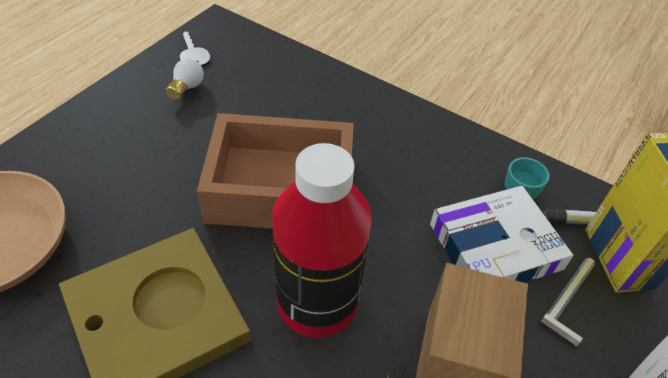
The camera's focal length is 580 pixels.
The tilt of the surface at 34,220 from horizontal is 0 deg.
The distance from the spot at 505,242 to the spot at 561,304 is 2.2 inches.
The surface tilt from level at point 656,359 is 89 deg.
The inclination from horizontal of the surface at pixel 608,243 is 90 deg.
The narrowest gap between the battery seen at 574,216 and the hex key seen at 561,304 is 1.3 inches.
